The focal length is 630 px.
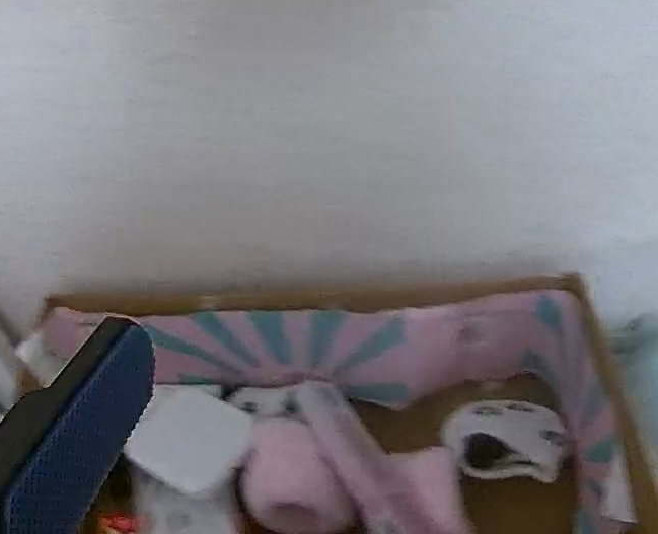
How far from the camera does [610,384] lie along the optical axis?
27.8 cm

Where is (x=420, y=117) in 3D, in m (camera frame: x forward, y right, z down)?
(0.276, 0.041, -0.068)

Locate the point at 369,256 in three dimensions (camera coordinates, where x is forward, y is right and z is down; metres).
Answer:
(0.339, 0.022, -0.005)

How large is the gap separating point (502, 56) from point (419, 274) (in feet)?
0.44

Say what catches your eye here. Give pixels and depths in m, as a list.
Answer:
- black-and-white sock [507,430]: 0.341 m
- long pink packet [386,492]: 0.315 m
- cardboard box [629,441]: 0.255 m
- white square case [188,430]: 0.345 m
- pink fluffy roll [294,472]: 0.324 m

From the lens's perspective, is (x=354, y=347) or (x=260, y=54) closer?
(x=260, y=54)

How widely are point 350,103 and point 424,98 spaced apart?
3.3 cm

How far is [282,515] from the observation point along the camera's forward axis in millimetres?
318

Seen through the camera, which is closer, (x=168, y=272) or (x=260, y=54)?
(x=260, y=54)

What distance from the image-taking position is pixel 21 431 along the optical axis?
0.08 meters

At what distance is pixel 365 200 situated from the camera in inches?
12.25

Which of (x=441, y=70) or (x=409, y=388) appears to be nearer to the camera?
(x=441, y=70)

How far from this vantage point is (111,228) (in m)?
0.33

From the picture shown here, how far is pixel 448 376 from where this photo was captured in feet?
1.22

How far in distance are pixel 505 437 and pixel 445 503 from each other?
0.06 meters

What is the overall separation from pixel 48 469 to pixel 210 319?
0.28m

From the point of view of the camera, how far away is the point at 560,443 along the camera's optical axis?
0.33 m

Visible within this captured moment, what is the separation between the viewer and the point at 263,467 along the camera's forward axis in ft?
1.07
